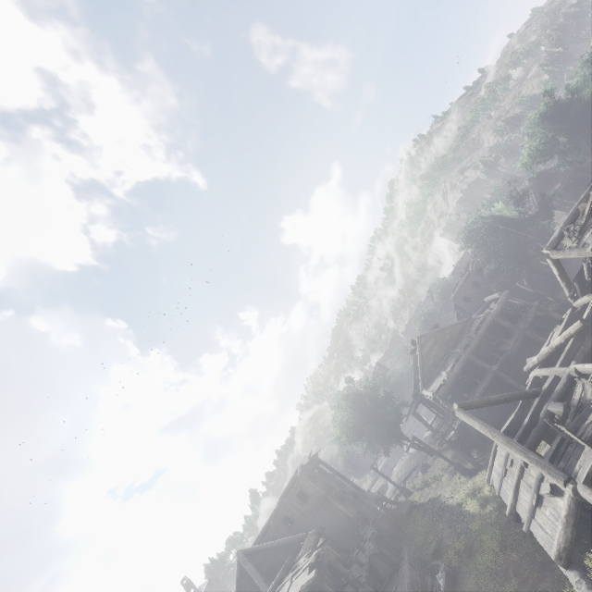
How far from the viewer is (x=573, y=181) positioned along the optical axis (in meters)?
41.5

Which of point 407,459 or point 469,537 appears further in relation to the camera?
point 407,459

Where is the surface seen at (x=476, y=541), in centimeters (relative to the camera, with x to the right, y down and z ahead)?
(1036, 1407, 1695)

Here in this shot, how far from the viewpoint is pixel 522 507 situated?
12.3 metres

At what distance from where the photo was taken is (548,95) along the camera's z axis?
112 feet

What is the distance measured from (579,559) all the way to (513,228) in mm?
28713

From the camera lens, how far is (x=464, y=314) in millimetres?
39750

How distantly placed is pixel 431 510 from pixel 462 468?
14.9ft

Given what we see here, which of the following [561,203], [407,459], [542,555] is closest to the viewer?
[542,555]

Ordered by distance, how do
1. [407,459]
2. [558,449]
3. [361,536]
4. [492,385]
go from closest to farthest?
[558,449] → [361,536] → [492,385] → [407,459]

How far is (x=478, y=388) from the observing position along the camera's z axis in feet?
80.8

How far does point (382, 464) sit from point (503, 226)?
58067 millimetres

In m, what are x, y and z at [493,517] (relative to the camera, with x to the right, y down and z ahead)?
(11.33, 12.71, 16.98)

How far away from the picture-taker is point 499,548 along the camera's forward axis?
49.9 feet

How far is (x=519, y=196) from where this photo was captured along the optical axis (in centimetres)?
3186

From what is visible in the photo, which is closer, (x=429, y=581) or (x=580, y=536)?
(x=580, y=536)

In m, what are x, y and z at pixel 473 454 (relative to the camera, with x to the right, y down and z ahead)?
(15.21, 13.62, 25.42)

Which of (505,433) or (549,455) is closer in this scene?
(549,455)

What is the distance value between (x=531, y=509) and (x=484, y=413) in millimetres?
15974

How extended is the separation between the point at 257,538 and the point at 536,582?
67.8 feet

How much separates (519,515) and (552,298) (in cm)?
2099

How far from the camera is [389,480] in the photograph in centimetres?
3309

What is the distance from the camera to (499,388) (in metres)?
25.8
